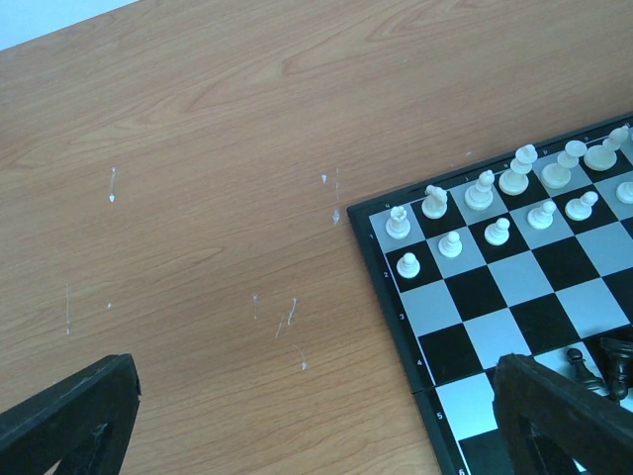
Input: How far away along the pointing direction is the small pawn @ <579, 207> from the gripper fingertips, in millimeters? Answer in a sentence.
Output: Looking down the gripper's axis, the fingertips are behind the small pawn @ <579, 207> by 175 mm.
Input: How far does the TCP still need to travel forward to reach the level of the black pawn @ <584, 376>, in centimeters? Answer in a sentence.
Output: Ignoring sideways offset, the black pawn @ <584, 376> is ahead of the fingertips along the tool axis by 9.7 cm.
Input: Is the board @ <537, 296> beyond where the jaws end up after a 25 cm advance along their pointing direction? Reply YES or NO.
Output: NO.
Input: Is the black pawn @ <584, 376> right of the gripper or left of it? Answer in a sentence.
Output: To center on the black pawn @ <584, 376>, the arm must translate right.
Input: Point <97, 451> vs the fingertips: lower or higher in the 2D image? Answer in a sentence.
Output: Point <97, 451> is lower in the 2D image.
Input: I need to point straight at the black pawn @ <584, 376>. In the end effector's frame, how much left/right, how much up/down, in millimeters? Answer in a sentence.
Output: In gripper coordinates, pointing the fingers straight at the black pawn @ <584, 376> calls for a shift of 156 mm right and 94 mm down.
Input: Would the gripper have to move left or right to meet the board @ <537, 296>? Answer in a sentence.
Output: Compared with the jaws, the board @ <537, 296> is off to the right.
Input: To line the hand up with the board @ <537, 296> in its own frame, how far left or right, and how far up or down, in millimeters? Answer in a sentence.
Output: To line the gripper up with the board @ <537, 296> in its own frame, it should move 146 mm right and 69 mm down.
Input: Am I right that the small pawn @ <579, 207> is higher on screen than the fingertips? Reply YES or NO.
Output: YES.
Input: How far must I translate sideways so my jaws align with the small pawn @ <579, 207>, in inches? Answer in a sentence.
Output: The lateral shift required before the jaws line up with the small pawn @ <579, 207> is 7.1 in right.
